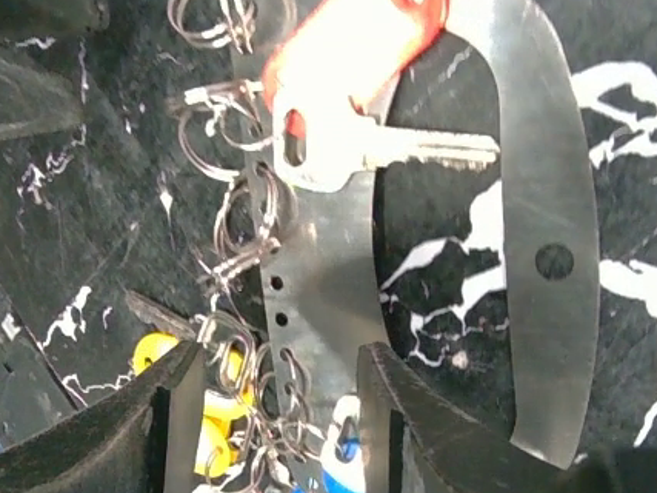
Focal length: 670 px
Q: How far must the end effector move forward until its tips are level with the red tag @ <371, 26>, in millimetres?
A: approx. 54 millimetres
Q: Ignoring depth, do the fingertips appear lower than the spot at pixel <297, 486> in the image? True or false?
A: false
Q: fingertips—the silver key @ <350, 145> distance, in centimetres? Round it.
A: approx. 5 centimetres
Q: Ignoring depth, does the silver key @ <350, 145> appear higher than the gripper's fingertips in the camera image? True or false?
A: true
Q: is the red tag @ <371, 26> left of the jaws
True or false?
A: false
